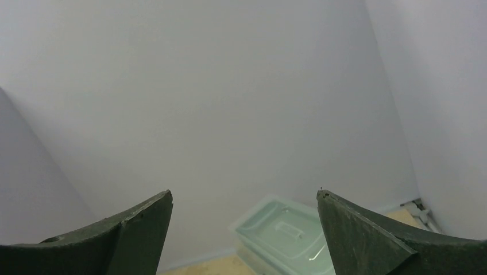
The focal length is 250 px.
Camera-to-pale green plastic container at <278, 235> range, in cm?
62.3 cm
